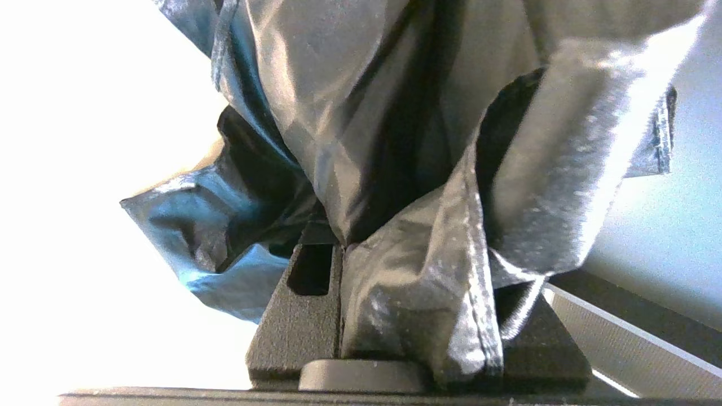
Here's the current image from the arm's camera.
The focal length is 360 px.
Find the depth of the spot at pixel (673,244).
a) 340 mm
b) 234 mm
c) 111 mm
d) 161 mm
a
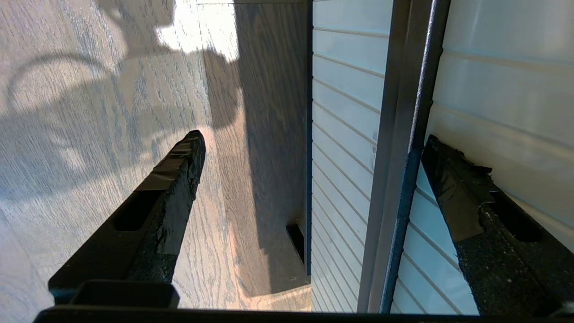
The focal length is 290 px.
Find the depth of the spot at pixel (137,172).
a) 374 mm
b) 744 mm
a
